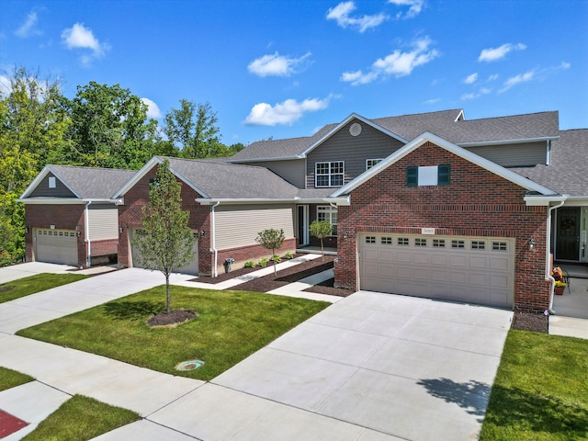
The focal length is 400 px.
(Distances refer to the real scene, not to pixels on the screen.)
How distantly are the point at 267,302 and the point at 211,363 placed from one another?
4.47m

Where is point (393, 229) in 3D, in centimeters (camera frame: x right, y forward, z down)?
(334, 1334, 29)

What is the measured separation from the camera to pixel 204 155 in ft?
182

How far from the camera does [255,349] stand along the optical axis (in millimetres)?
9445

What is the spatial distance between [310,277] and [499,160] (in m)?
10.5

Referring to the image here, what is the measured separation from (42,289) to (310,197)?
45.0ft

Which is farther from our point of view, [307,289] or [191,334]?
[307,289]

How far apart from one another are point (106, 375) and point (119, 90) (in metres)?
37.8

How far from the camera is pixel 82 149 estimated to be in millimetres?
39375

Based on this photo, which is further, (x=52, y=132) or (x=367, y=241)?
(x=52, y=132)

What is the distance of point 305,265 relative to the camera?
65.0ft

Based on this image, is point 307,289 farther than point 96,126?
No

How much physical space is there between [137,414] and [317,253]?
16.9m

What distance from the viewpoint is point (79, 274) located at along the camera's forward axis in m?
19.5

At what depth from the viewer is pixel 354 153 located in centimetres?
2277

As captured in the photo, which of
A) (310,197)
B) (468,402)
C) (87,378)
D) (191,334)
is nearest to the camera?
(468,402)

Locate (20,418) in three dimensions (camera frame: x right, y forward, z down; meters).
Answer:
(-4.69, 6.83, 3.40)

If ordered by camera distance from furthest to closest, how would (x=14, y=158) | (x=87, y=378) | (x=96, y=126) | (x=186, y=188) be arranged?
(x=96, y=126), (x=14, y=158), (x=186, y=188), (x=87, y=378)

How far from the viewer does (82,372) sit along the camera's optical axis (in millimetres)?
8578

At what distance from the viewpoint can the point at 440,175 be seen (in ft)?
40.8

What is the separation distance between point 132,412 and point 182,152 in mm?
52773

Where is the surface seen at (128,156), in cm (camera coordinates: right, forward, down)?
(-1659, 3981, -639)

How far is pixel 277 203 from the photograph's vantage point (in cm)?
2217
